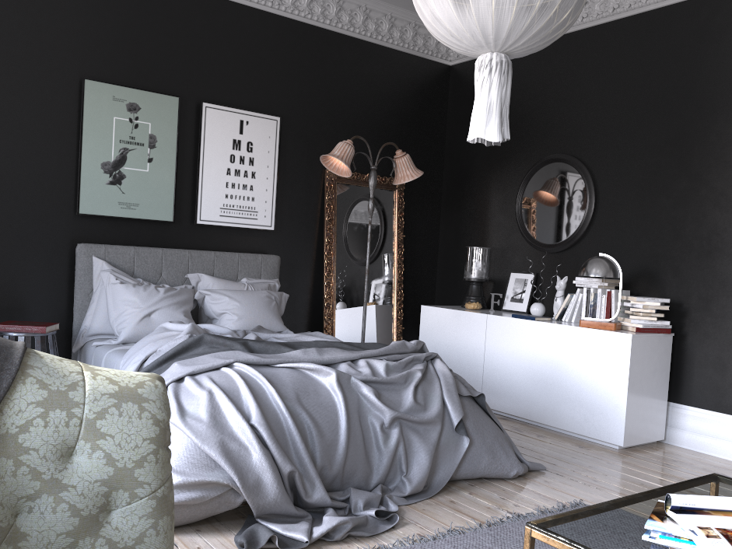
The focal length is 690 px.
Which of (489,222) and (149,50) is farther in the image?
(489,222)

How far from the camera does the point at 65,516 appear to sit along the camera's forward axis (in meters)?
1.64

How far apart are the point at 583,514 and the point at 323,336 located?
3.46 m

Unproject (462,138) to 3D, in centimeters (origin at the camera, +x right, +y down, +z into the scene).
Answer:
(105, -148, 753)

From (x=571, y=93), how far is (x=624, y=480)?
3.60 m

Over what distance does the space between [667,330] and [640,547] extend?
148 inches

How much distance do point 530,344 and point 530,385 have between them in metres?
0.34

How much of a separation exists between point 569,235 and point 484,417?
258 centimetres

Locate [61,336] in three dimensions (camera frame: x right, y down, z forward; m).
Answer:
(-2.42, 0.49, 5.51)

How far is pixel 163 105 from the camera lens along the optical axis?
5839 mm

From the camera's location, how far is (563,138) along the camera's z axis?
642 centimetres

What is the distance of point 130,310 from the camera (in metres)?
5.12

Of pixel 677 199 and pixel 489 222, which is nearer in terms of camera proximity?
pixel 677 199

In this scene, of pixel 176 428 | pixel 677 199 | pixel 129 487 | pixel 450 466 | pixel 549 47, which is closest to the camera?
pixel 129 487

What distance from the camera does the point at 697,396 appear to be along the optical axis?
5274 millimetres

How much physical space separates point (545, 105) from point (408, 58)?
163 centimetres

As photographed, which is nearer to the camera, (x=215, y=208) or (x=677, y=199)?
(x=677, y=199)

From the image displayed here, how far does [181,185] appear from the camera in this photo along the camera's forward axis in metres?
6.01

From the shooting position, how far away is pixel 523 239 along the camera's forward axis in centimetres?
676

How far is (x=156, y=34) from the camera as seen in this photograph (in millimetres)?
5827

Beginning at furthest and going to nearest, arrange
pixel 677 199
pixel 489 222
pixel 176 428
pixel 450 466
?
pixel 489 222, pixel 677 199, pixel 450 466, pixel 176 428

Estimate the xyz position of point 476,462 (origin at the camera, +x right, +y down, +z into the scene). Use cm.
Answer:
(67, 113, 412)

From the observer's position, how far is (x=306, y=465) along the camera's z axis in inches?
134
